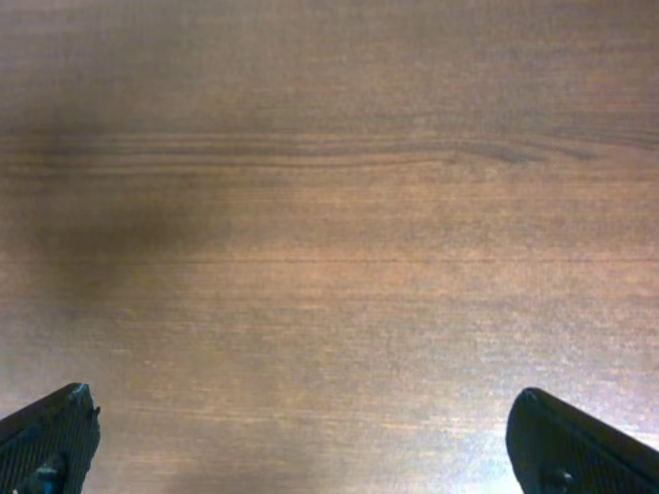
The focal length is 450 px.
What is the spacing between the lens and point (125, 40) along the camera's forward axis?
37.5 cm

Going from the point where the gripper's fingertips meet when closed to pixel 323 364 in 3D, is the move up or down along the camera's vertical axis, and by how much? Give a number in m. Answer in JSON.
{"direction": "down", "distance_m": 0.044}

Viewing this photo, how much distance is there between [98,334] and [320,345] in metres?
0.160

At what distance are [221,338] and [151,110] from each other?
19.5cm

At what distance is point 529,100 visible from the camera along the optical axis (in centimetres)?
34.4

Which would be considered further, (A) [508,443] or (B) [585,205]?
(B) [585,205]

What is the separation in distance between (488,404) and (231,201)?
0.738 feet

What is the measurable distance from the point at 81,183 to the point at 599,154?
0.391 metres

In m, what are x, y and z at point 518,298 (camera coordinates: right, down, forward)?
(0.126, 0.035, 0.307)

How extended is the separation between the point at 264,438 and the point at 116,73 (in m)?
0.316

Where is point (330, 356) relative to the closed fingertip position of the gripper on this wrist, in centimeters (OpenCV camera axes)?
(0.6, 3.9, 20.6)

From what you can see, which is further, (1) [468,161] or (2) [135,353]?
(1) [468,161]

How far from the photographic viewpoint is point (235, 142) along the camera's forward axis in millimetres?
344

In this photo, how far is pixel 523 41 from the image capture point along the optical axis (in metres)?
0.358

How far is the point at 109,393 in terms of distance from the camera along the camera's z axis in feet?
0.979

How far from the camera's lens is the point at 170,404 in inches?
11.63

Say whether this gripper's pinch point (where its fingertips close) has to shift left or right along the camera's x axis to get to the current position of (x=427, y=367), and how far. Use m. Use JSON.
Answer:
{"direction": "right", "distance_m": 0.070}

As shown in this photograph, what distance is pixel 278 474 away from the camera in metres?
0.283

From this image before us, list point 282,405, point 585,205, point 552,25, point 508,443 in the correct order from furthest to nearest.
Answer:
point 552,25 → point 585,205 → point 282,405 → point 508,443

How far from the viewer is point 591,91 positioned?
0.344 meters

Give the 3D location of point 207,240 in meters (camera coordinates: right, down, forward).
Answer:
(-0.090, -0.005, 0.324)

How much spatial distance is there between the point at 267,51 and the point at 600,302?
12.26 inches

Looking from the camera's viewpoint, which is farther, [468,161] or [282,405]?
[468,161]

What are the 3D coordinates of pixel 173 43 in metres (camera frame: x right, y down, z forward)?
(-0.134, -0.175, 0.372)

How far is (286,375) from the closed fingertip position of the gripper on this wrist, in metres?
0.212

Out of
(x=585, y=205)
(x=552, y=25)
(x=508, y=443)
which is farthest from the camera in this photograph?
(x=552, y=25)

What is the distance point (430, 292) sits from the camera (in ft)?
1.017
